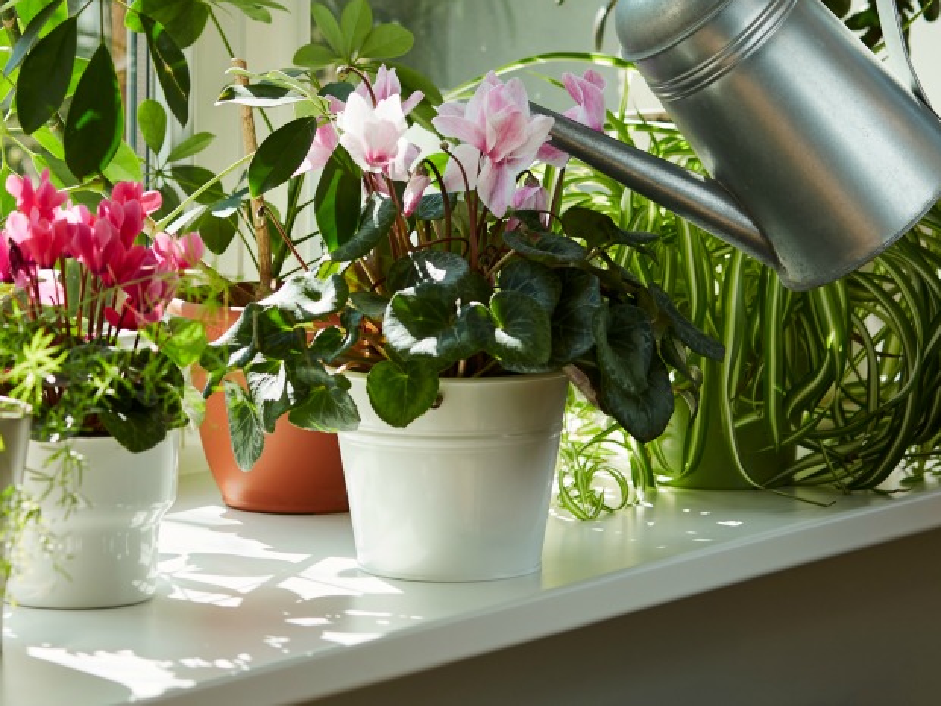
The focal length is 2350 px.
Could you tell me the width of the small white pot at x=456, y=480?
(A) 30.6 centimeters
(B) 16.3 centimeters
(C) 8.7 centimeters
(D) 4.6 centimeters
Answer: B
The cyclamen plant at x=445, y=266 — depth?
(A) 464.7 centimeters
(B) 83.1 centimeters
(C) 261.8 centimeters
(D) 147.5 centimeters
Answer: D
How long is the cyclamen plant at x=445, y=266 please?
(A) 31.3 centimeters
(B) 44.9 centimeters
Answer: A
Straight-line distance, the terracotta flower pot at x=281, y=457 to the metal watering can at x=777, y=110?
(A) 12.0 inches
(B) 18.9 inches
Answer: B
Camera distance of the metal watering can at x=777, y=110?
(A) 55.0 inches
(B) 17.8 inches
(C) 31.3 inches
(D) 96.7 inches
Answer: A
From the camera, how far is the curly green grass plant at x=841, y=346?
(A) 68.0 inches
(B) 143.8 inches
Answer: A
